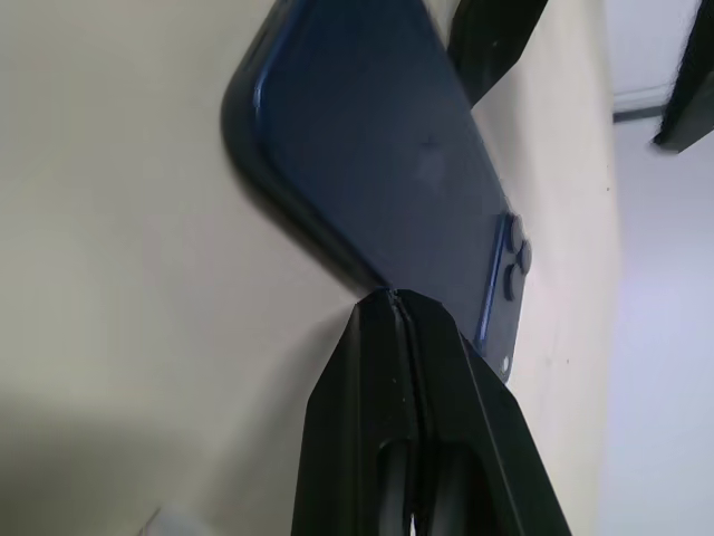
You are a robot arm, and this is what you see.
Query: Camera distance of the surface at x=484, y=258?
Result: 15.7 centimeters.
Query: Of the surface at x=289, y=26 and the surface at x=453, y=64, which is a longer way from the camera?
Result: The surface at x=453, y=64.
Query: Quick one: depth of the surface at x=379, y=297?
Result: 8.2 centimeters.
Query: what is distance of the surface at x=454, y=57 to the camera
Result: 13.5 centimeters.
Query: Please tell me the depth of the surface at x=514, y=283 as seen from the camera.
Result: 18.2 centimeters.
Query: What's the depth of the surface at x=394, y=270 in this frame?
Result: 10.5 centimeters.
